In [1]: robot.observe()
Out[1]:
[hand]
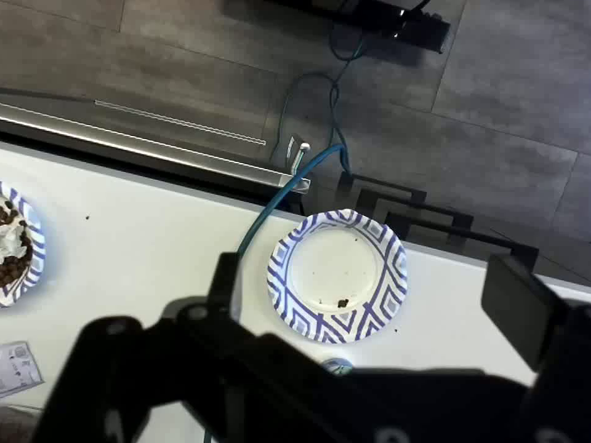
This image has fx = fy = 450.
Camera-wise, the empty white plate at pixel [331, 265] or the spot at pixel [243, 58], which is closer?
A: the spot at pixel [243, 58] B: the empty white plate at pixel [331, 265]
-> B
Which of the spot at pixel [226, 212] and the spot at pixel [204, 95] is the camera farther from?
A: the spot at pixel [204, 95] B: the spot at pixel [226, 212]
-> A
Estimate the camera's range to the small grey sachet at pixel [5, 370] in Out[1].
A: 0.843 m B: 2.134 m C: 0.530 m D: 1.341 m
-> C
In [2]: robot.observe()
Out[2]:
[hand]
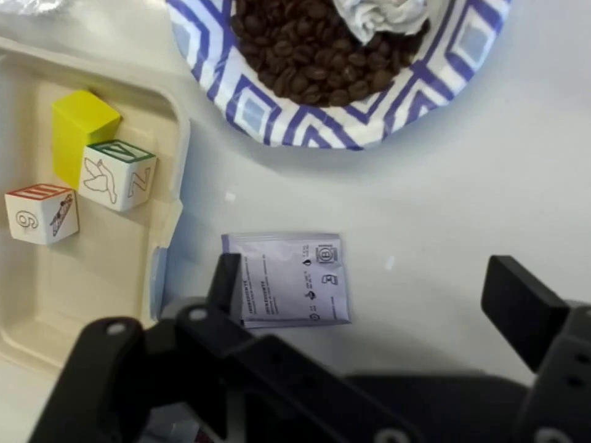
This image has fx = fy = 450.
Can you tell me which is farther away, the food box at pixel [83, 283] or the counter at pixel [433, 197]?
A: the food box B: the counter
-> A
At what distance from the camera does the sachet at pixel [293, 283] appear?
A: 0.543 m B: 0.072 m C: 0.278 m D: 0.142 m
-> C
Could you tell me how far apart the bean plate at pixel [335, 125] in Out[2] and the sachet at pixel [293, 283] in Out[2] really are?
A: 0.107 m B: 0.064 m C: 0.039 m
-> A
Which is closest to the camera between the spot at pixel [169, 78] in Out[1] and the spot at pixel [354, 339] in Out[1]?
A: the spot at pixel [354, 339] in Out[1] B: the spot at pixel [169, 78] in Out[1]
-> A
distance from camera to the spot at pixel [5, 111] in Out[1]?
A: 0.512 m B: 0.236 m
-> A
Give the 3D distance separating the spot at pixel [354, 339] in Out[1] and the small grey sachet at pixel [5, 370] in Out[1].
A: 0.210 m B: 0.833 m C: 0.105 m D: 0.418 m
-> D
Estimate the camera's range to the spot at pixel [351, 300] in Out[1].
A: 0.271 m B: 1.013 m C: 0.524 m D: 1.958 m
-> C
